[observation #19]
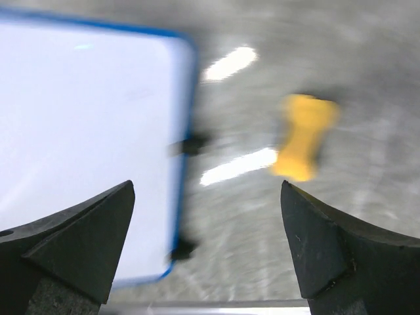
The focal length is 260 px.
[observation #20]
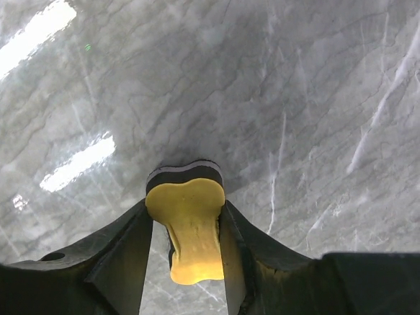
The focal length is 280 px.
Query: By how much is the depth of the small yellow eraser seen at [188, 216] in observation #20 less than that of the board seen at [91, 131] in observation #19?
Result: 89 millimetres
